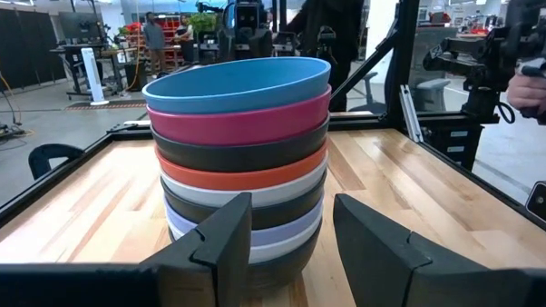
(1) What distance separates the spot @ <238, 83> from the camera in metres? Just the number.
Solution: 0.31
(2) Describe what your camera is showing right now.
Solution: A tall stack of differently coloured bowls stands on a wooden tabletop between two dark gripper fingers, with a busy workshop or lab behind it.
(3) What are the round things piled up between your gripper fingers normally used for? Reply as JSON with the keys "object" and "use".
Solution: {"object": "bowl", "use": "holding food"}
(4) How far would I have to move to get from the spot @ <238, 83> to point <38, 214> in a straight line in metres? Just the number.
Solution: 0.38
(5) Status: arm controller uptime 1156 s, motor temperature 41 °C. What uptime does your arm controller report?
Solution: The arm controller reports an uptime of 1156 s.
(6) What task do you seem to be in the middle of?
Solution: I seem to be stacking or unstacking bowls on a wooden table.
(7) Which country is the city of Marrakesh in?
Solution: Morocco
